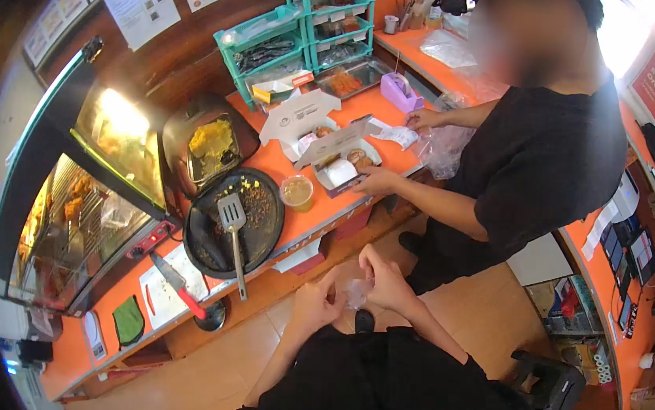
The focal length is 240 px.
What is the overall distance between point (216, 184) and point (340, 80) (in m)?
0.630

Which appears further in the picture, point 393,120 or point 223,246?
point 393,120

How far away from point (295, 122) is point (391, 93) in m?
0.383

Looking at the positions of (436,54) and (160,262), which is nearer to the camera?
(160,262)

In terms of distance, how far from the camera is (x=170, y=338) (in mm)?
1084

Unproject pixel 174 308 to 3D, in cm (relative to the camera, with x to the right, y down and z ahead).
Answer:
(-50.2, 31.7, 61.9)

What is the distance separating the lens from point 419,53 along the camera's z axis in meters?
1.117

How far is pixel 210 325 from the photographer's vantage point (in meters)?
1.160

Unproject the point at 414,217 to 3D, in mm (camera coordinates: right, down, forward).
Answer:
(471, 63, 1269)

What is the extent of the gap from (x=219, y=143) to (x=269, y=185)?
1.089ft

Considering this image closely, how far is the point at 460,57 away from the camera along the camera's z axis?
782mm

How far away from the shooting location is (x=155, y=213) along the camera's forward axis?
0.858 metres

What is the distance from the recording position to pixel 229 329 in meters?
1.198

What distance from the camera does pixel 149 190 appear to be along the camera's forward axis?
59.5cm

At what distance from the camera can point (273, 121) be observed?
0.714m

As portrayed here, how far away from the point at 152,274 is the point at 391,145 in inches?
37.53

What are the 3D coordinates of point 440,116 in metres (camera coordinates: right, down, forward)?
(0.337, -0.279, 0.654)

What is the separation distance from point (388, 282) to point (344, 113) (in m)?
0.680

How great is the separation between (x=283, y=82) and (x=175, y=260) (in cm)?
74.4

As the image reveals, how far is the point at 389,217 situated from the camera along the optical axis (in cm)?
142.4
